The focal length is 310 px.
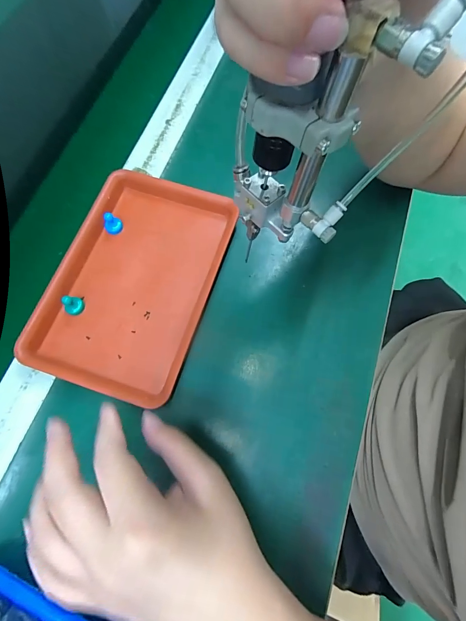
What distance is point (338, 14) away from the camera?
0.10 meters

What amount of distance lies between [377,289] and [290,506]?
0.732 ft

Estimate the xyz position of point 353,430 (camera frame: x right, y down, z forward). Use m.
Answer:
(0.114, 0.113, 0.297)

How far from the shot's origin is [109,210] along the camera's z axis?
1.181ft

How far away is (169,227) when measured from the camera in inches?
14.33

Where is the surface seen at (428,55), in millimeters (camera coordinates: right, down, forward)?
(62, -80, 99)

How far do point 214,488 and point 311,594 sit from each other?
0.12m

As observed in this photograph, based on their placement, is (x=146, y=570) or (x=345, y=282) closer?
(x=146, y=570)

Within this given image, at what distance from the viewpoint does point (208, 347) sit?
0.33 metres

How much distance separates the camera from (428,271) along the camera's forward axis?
120.6 centimetres

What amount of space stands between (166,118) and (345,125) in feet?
1.18

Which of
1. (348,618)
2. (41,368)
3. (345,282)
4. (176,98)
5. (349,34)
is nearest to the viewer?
(349,34)

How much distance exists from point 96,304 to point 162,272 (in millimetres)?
77

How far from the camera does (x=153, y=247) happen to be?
14.07 inches

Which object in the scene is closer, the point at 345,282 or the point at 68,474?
the point at 68,474

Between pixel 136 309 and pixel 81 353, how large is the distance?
0.07 m

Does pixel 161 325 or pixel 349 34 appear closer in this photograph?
pixel 349 34

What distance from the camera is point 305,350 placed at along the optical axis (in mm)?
332

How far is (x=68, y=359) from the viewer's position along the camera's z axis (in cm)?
30.7

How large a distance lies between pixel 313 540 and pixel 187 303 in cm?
23.6

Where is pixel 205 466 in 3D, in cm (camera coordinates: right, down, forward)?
(-1.8, 10.4, 20.9)

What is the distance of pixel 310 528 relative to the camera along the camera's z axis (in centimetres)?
25.9

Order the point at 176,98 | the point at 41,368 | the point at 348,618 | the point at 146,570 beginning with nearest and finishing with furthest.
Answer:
the point at 146,570, the point at 41,368, the point at 176,98, the point at 348,618
